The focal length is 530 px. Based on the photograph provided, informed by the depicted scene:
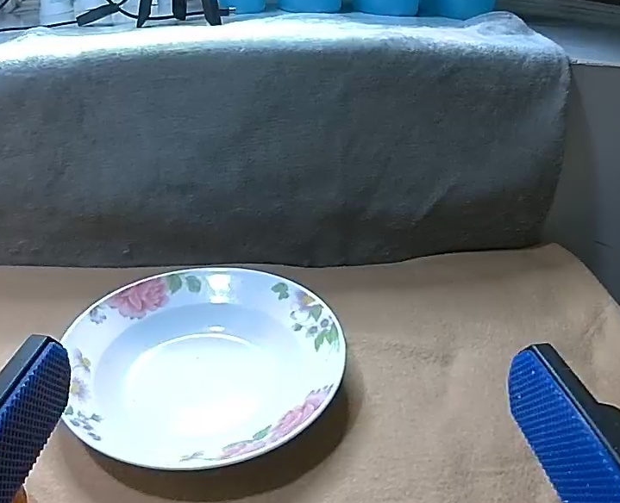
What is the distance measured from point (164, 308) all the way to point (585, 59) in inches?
15.49

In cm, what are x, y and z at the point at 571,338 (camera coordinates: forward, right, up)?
(35.1, 19.0, -6.7)

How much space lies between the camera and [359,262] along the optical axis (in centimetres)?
45.4

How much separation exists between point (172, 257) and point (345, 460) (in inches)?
9.41

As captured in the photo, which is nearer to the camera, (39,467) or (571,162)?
(39,467)

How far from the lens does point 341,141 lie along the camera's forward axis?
394 millimetres

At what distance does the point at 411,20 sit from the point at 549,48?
0.185 metres

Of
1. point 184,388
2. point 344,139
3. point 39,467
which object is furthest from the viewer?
point 344,139

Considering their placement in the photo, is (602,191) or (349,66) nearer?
(349,66)

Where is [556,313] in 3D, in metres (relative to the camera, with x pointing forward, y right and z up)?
(0.373, 0.188, -0.051)

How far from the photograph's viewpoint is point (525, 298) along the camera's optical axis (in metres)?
0.392

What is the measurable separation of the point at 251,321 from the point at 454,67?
237 millimetres

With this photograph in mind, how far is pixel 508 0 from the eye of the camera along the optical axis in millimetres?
1040

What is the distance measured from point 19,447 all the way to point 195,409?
0.755 ft

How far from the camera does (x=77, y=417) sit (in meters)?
0.264

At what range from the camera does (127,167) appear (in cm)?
39.1

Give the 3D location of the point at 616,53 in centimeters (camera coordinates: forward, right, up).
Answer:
(44.5, 31.5, 19.0)

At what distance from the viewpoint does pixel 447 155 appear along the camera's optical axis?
0.402 meters

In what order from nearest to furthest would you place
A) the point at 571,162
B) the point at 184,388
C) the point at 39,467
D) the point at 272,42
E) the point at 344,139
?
1. the point at 39,467
2. the point at 184,388
3. the point at 272,42
4. the point at 344,139
5. the point at 571,162

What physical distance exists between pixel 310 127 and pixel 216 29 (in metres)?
0.110

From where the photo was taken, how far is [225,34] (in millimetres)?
363

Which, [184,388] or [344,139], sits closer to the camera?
[184,388]

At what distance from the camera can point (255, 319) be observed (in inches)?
14.24
